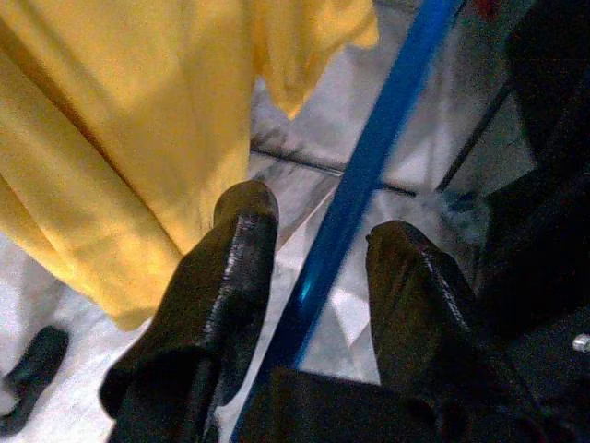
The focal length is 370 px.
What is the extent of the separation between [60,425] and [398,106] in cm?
80.8

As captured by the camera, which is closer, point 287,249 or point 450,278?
point 450,278

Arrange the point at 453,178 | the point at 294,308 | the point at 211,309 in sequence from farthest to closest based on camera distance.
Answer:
1. the point at 453,178
2. the point at 294,308
3. the point at 211,309

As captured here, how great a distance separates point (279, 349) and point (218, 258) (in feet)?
0.10

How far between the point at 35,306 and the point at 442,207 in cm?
85.2

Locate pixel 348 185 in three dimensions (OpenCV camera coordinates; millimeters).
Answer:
(13, -8, 93)

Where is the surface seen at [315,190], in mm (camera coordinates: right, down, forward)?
(44, -59, 833)

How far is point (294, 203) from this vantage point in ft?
2.70

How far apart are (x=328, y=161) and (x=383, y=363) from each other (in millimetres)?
797

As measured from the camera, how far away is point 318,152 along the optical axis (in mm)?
861

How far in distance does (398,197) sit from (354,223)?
78.7 cm

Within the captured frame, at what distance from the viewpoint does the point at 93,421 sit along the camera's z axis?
2.146 feet

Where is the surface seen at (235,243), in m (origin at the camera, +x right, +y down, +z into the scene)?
(-0.011, 0.005, 0.068)

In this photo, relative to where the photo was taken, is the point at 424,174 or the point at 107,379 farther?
the point at 424,174

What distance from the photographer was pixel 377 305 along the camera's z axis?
0.276 feet

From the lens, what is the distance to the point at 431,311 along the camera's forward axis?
65 mm

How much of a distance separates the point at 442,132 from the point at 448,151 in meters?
0.05

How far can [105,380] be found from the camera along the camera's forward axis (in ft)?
0.20

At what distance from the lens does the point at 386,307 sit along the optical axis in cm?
7.8

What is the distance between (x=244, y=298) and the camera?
6.2cm

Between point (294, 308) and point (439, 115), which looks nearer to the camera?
point (294, 308)

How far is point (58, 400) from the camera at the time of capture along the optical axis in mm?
659

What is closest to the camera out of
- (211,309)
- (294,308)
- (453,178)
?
(211,309)
